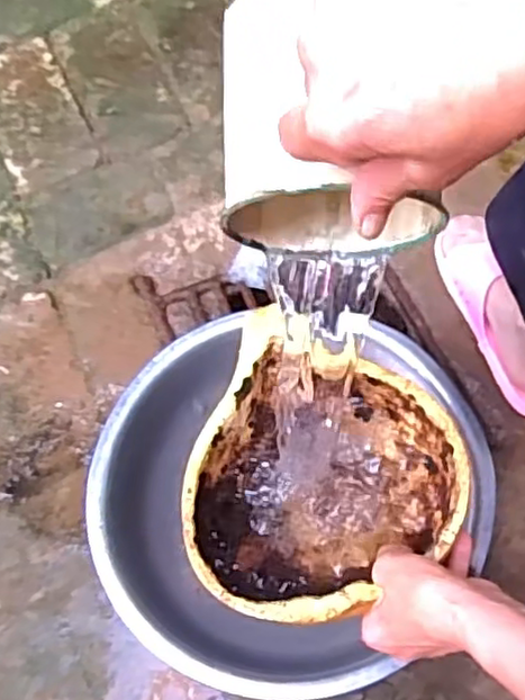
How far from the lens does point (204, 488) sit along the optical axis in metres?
0.56

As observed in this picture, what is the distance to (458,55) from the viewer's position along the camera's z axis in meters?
0.25

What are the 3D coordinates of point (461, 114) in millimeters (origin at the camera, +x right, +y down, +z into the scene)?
(67, -76, 254)

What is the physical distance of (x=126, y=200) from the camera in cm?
91.1

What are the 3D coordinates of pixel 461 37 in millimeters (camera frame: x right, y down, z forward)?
(65, -98, 251)

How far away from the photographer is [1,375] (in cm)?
82.8

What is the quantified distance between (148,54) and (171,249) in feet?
0.91

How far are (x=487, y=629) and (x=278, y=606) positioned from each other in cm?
15.8

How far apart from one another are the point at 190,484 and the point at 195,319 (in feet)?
1.09

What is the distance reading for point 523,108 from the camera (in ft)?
0.82

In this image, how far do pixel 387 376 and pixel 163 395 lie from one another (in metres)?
0.25

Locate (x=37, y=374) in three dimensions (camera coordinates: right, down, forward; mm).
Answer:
(-244, 33, 826)

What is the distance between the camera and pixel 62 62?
1.00m

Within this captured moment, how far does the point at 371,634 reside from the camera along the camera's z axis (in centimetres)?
45.5

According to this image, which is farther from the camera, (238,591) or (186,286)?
(186,286)

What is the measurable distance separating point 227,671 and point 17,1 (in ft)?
2.92

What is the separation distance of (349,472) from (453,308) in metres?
0.31

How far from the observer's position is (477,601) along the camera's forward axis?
0.39 m

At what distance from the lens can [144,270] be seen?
868mm
